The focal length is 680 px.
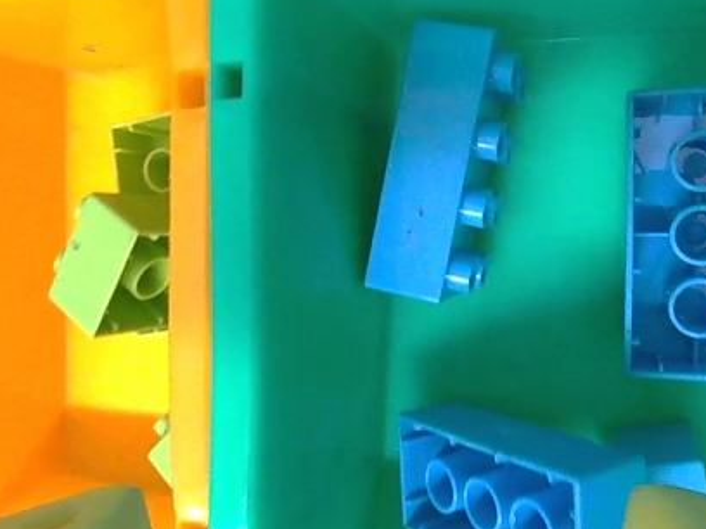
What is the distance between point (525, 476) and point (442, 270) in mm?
49

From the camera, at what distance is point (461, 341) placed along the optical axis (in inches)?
7.35

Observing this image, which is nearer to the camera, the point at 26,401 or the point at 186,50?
the point at 186,50

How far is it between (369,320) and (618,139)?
3.10 inches

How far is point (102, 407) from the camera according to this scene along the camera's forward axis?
237 millimetres

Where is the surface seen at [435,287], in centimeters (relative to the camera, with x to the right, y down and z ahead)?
(1.9, 0.5, 15.8)

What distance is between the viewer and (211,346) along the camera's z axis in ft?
0.424

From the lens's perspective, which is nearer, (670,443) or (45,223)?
(670,443)

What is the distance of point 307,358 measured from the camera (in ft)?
0.474

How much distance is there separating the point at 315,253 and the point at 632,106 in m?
0.076

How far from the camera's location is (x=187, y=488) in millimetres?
133

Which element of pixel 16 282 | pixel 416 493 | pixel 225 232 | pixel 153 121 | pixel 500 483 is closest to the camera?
pixel 225 232

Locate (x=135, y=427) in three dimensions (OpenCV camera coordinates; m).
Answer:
(-0.074, 0.056, 0.233)

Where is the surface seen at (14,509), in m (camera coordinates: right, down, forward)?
(-0.109, 0.079, 0.219)

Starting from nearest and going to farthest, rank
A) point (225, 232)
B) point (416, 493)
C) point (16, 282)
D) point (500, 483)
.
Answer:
point (225, 232) < point (500, 483) < point (416, 493) < point (16, 282)

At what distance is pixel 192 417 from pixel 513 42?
123 millimetres

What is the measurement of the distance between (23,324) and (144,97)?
85 millimetres

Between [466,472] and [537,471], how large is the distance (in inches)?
1.06

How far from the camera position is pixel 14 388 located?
223 millimetres

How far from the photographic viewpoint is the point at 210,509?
12.9 cm

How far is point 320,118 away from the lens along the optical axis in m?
0.146

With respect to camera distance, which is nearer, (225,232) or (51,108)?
(225,232)

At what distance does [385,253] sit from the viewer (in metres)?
0.162
